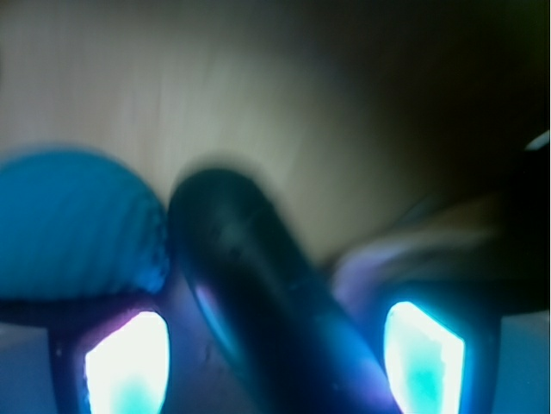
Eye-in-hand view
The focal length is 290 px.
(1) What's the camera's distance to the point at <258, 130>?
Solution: About 3.0 inches from the camera.
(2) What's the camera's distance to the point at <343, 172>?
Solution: About 3.0 inches from the camera.
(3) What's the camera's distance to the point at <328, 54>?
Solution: About 2.8 inches from the camera.
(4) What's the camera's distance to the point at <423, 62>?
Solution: About 2.8 inches from the camera.
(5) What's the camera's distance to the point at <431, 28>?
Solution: About 2.6 inches from the camera.
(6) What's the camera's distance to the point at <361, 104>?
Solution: About 2.9 inches from the camera.
